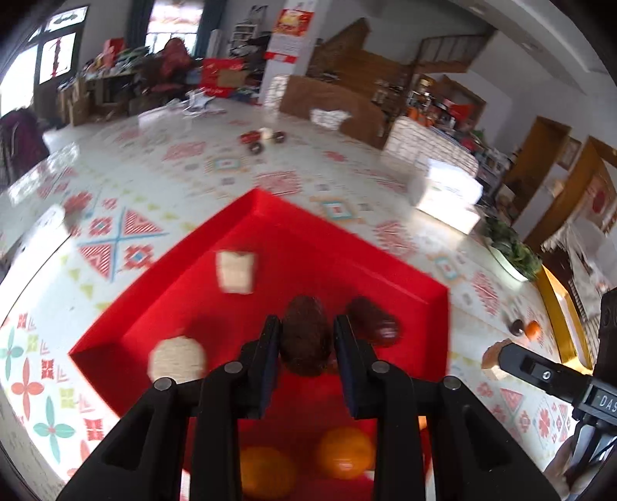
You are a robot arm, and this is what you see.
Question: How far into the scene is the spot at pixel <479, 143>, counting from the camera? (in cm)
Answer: Estimated at 203.9 centimeters.

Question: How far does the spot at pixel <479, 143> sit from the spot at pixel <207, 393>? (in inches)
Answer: About 126.8 inches, straight-line.

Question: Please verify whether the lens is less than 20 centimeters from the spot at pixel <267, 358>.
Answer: Yes.

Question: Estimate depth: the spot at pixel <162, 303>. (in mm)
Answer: The spot at pixel <162, 303> sits about 159 millimeters away.

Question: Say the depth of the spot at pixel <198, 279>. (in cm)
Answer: Looks like 18.4 centimeters.

